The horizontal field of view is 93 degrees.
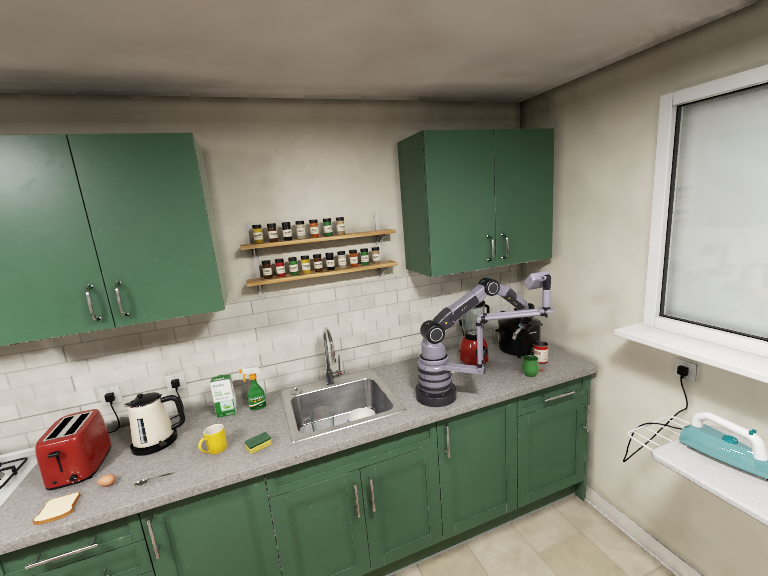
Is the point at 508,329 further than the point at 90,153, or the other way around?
the point at 508,329

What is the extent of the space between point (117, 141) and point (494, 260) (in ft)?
5.797

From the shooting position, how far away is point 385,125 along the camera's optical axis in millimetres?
2007

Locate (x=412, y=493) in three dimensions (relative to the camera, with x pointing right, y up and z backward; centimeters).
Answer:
(13.8, -99.8, -177.5)

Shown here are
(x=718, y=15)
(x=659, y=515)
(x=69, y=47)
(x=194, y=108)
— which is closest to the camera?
(x=69, y=47)

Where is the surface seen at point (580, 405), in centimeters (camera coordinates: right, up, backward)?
(111.6, -66.8, -207.6)

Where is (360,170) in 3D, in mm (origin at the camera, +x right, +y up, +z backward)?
(-129, 644, -2002)

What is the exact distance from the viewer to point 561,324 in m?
2.236

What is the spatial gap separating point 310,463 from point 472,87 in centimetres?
197.4

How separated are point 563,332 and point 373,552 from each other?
62.65 inches

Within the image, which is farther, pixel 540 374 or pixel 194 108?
pixel 540 374

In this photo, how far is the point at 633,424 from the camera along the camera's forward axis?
188.5 centimetres

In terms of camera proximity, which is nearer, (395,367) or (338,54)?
(338,54)

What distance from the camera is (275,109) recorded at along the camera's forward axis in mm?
1802

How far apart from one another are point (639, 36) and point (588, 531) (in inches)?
95.37

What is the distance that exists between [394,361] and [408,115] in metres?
1.444

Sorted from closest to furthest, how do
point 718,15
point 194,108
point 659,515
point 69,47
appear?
point 69,47 < point 718,15 < point 194,108 < point 659,515

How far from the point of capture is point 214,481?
4.512 ft

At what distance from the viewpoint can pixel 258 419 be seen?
69.29 inches

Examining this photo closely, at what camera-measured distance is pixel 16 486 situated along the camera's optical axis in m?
1.464

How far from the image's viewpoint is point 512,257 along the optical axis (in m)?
2.055

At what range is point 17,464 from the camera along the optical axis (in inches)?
63.22

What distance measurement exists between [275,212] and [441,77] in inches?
40.67
